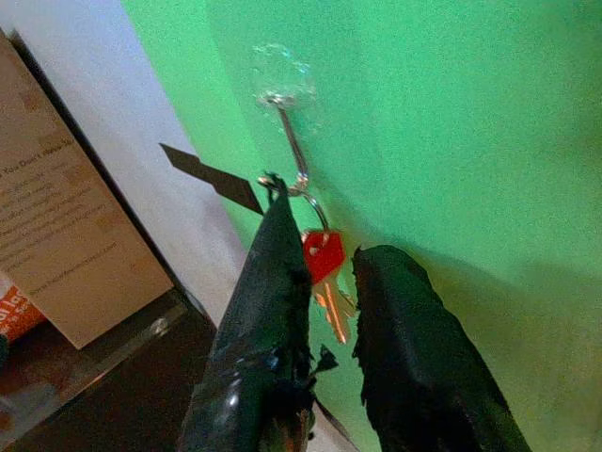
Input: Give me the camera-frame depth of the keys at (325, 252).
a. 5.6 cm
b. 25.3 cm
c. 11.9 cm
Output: c.
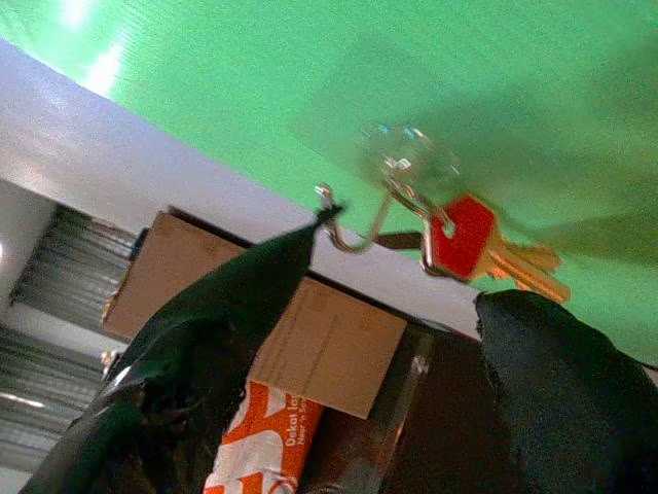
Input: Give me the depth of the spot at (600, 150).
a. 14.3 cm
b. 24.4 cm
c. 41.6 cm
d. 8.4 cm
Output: d.
